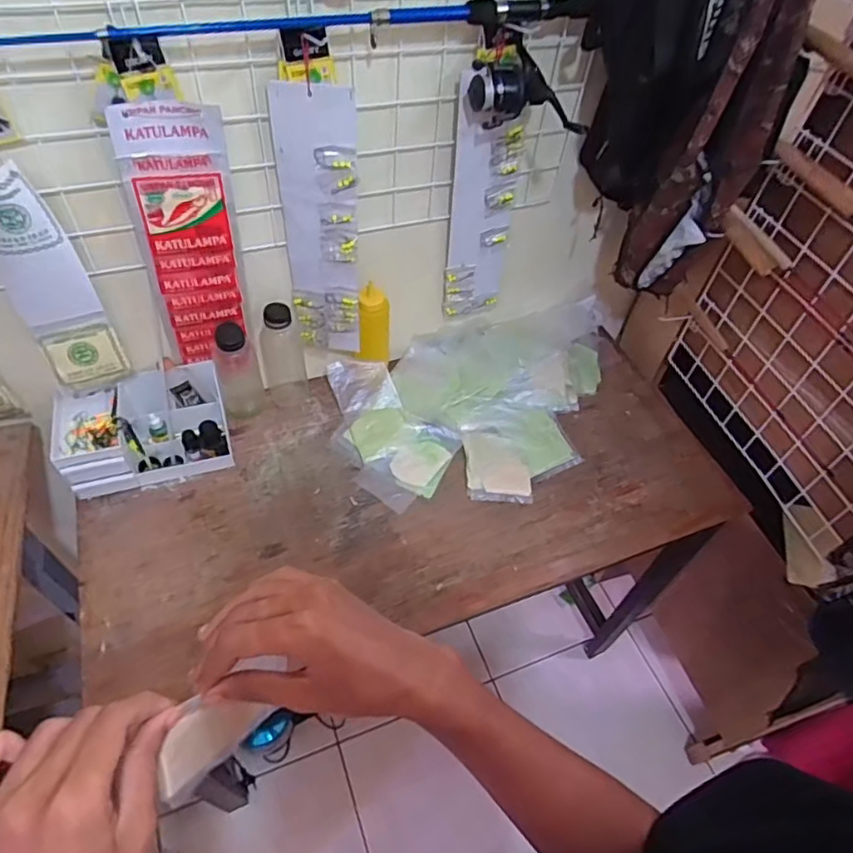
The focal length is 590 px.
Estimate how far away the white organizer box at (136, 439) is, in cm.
89.6
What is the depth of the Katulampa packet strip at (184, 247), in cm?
76.1
